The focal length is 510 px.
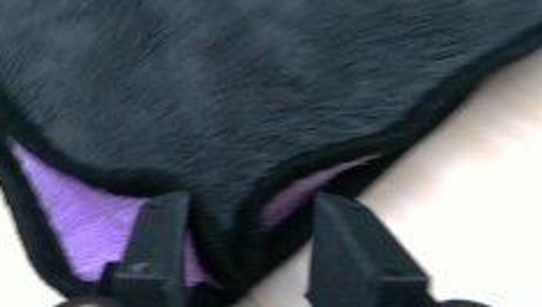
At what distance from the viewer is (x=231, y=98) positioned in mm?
150

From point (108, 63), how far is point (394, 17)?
0.094 metres

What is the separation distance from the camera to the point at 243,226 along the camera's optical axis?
116 millimetres

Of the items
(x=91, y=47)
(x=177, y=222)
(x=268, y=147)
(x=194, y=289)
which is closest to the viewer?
(x=177, y=222)

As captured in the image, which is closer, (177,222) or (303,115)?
(177,222)

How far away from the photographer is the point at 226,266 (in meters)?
0.113

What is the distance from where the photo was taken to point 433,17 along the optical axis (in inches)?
6.92

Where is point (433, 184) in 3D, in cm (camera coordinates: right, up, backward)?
(4.4, -0.9, -14.7)

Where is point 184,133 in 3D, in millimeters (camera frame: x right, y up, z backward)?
(-25, 6, -142)

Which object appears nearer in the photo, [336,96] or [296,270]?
[296,270]

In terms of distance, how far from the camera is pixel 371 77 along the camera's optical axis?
0.163 m

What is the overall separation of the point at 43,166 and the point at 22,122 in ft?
0.062

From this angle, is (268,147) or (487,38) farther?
(487,38)

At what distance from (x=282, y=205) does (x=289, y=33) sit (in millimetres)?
70

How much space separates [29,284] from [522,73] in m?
0.159

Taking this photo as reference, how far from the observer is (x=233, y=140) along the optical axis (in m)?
0.138

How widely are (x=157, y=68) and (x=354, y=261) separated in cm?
10.6

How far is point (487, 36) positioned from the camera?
0.173 meters

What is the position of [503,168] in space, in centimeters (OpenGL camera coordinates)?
(6.4, -0.5, -15.1)

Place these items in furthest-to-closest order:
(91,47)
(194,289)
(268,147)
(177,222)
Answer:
1. (91,47)
2. (268,147)
3. (194,289)
4. (177,222)

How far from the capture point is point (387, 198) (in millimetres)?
144

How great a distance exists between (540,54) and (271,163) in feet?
0.333

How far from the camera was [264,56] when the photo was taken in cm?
16.4
